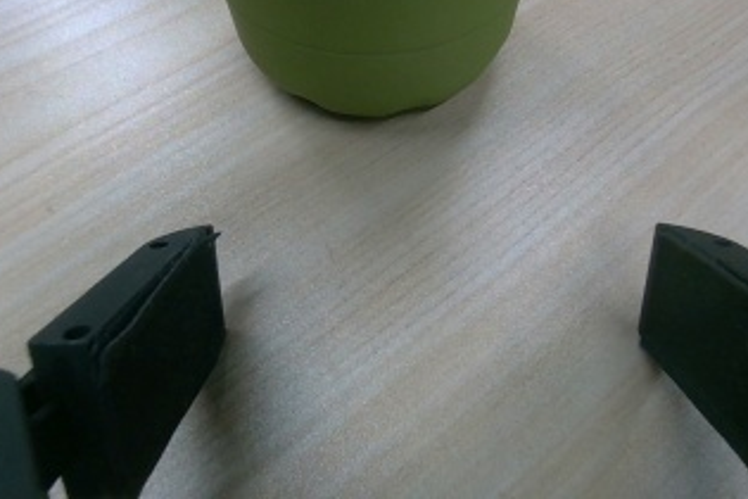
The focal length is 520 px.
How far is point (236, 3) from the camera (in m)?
0.108
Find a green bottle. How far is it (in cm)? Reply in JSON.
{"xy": [371, 8], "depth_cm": 9.4}
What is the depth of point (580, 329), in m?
0.104
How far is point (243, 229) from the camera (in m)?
0.113
